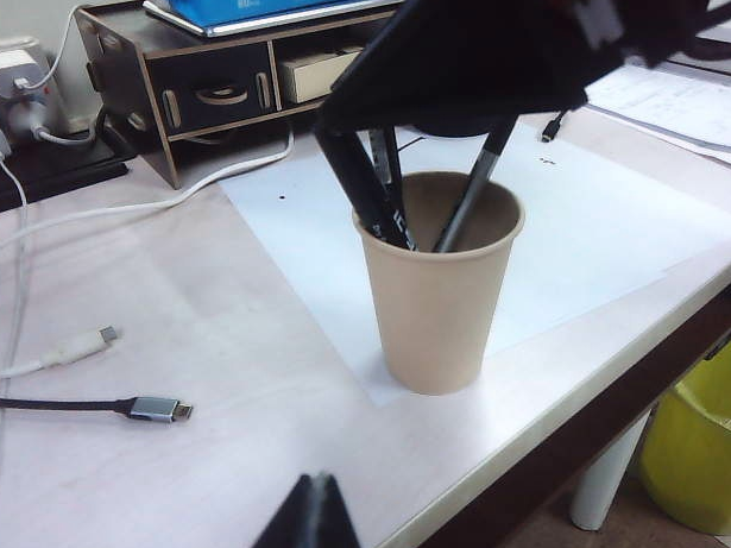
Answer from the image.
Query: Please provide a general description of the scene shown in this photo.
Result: The photo shows a light-coloured desk viewed from a gripper-mounted camera, with dark gripper parts visible at the edge. A tan cup holding dark pens or markers rests on the desk, partly over white paper. Cables lie to the left, a dark desktop organiser stands at the back, and a yellow bin is visible beyond the desk's edge.
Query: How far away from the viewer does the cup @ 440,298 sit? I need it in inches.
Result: Maybe 8.8 in.
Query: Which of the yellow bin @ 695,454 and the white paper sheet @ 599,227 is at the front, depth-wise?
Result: The white paper sheet is closer.
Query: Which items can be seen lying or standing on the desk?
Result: Tan cup, dark pens or markers, white paper, cables, desktop organiser
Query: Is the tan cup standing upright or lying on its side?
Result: Standing upright
